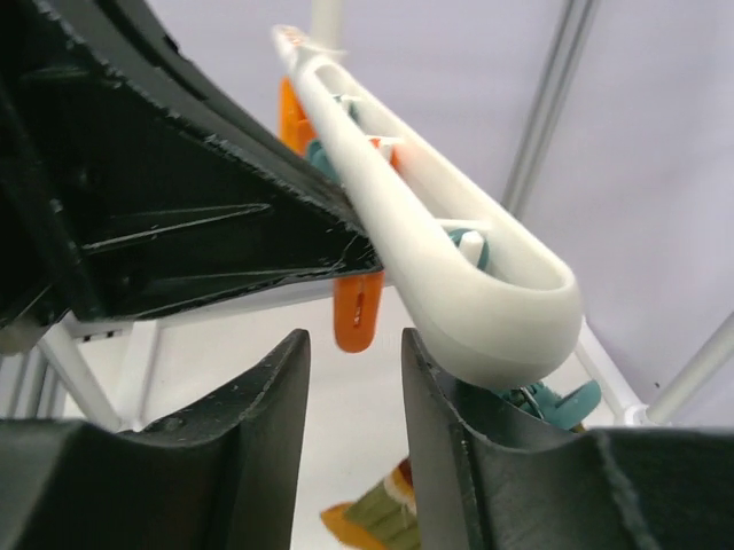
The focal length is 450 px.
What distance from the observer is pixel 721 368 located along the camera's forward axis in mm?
436

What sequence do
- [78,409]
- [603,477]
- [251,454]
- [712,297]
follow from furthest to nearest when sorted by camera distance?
[78,409] → [712,297] → [251,454] → [603,477]

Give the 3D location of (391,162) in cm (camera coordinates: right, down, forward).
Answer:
(0.7, -3.3, 12.9)

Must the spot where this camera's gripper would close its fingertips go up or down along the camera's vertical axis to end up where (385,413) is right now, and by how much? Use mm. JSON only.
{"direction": "down", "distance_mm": 145}

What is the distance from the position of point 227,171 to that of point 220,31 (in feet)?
1.46

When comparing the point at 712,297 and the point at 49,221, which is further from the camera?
the point at 712,297

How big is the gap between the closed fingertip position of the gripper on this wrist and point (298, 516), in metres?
0.39

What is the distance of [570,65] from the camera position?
1.948 ft

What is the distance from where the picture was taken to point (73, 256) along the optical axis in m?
0.10

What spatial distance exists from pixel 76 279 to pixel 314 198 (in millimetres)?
62

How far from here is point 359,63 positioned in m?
0.53

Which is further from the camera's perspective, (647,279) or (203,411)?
(647,279)

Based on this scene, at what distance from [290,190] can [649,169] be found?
54.3 centimetres

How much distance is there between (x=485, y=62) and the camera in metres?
0.58

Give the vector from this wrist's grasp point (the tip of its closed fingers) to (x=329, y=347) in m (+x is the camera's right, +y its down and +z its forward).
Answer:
(-0.047, 0.075, 0.470)

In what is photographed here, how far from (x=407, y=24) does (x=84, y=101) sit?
0.51 m

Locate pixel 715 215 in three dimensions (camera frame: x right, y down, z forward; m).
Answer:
(0.357, -0.064, 0.455)

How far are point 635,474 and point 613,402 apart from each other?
0.63 m

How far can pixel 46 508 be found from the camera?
0.03 meters

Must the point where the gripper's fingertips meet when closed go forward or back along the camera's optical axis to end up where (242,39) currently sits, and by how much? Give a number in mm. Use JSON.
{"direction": "forward", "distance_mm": 331}

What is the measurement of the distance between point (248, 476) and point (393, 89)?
1.868 feet

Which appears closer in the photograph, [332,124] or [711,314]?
[332,124]

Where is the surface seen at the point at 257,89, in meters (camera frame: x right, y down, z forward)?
(-0.127, -0.220, 0.521)

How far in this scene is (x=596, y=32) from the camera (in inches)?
21.79

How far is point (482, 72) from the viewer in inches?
23.17

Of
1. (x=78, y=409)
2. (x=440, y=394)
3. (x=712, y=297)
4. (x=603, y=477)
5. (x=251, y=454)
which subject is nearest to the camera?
(x=603, y=477)

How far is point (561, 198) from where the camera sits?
26.23 inches
